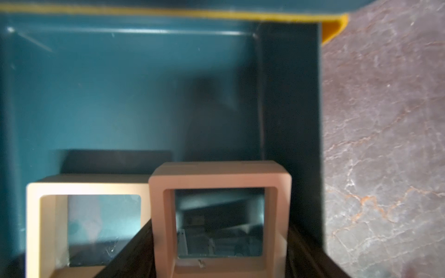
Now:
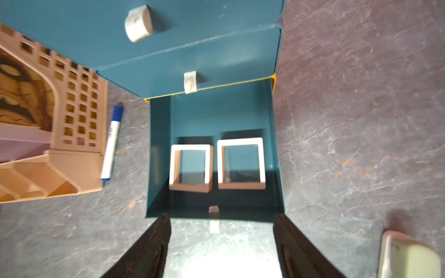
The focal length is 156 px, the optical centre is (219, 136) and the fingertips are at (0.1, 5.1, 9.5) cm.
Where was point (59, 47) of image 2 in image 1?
out of view
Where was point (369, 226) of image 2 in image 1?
out of view
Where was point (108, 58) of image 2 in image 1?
out of view
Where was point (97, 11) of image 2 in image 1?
out of view
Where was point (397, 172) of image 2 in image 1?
[418, 210]
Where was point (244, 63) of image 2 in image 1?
out of view
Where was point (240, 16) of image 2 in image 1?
out of view
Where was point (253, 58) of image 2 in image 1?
out of view
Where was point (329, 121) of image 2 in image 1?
[352, 133]
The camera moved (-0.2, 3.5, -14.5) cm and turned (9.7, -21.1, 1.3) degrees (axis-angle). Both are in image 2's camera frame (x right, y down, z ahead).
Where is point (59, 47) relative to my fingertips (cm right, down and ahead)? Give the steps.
In image 1: out of view, so can't triangulate
Depth ≈ 12.2 cm
Right of the camera ≈ -12.6 cm
Down from the camera ≈ -6.5 cm
From the fingertips = (right, down, depth) - fingertips = (-12.6, -6.5, 12.2) - (0.1, 5.1, 9.5) = (-12.7, -11.6, 2.7) cm
Between the fingers? no
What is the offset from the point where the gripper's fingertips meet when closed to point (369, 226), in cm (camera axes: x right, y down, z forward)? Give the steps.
In image 1: out of view, so can't triangulate
Depth ≈ 20.1 cm
Right of the camera ≈ 19.5 cm
Down from the camera ≈ 10.9 cm
From the fingertips = (right, down, depth) - fingertips = (19.5, 10.9, 20.1) - (0.1, 5.1, 9.5) = (19.4, 5.8, 10.6) cm
Between the fingers? no
